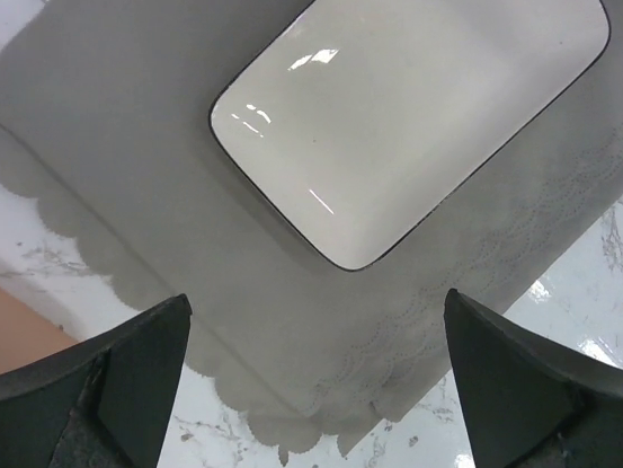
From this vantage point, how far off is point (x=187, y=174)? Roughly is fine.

Roughly 13 inches.

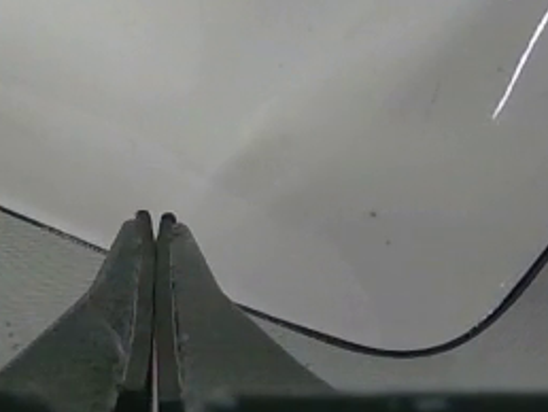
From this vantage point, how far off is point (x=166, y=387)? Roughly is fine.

Roughly 3 inches.

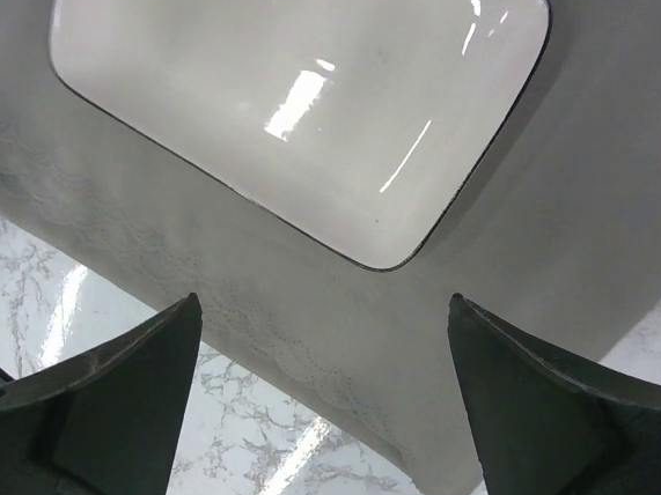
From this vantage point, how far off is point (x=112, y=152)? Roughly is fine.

Roughly 12 inches.

